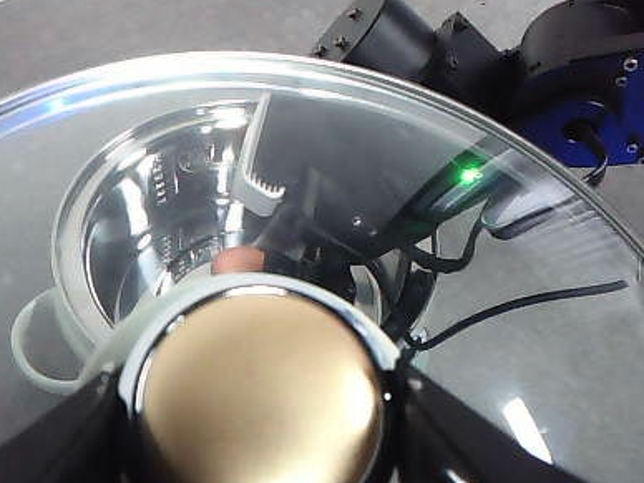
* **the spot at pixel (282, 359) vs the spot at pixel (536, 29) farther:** The spot at pixel (536, 29)
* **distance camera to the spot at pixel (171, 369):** 112 mm
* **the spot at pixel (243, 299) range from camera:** 118 mm
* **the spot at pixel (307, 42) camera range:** 773 mm
